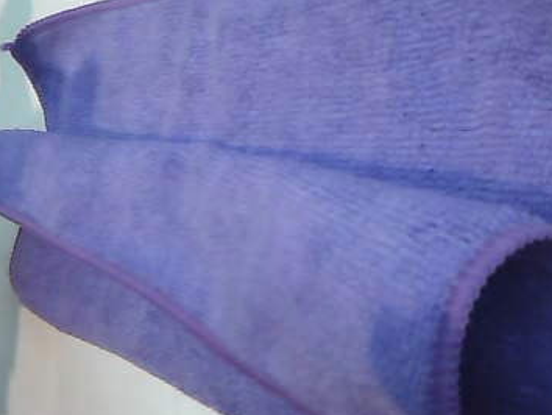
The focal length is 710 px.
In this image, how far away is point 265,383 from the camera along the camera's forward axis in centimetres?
18.9

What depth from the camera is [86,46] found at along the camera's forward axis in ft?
1.01

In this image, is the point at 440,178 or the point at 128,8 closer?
the point at 440,178

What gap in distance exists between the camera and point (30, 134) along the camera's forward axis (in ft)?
1.06

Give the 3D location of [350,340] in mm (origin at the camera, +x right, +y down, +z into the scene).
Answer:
(16, 28, 152)

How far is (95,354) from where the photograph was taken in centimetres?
34.9

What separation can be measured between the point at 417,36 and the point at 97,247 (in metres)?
0.14

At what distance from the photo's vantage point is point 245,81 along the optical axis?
234 millimetres

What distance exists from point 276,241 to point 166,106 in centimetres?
10.5

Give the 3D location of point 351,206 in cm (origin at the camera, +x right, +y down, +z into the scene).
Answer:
(1.8, 0.0, 16.7)

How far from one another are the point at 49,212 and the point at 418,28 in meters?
0.18

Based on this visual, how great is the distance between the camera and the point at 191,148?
0.800 ft

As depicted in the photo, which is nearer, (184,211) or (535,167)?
(535,167)

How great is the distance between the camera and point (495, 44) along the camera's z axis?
162mm

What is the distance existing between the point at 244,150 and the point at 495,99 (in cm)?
9.4

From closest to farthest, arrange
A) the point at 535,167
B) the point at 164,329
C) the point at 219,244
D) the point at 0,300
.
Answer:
the point at 535,167, the point at 219,244, the point at 164,329, the point at 0,300

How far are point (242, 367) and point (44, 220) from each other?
0.440 feet

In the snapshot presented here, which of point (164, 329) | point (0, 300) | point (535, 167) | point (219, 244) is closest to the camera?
point (535, 167)

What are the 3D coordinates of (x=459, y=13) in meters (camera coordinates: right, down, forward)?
(0.044, -0.047, 0.169)

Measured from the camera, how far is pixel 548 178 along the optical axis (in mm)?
152

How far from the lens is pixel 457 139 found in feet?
0.56

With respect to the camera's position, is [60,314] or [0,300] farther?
[0,300]

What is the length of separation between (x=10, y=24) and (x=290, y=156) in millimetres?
270
